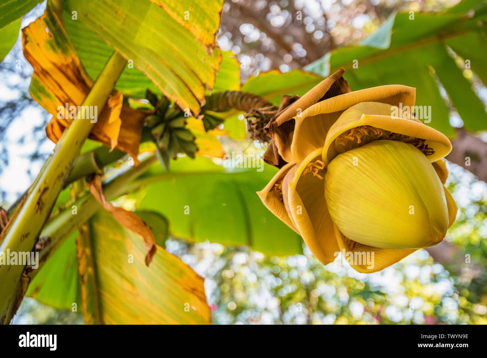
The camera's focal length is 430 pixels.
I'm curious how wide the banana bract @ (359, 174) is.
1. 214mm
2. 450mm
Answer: 1
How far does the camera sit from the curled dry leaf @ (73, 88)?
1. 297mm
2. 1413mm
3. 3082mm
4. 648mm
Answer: 4
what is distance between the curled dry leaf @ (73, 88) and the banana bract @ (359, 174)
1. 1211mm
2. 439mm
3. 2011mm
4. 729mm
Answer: 2
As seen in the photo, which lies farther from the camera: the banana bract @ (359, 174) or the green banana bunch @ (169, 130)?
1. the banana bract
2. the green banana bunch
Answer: 2
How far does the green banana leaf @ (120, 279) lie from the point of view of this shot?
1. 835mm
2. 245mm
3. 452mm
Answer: 1
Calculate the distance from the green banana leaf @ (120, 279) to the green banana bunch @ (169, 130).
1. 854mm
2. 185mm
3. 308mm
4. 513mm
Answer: 3
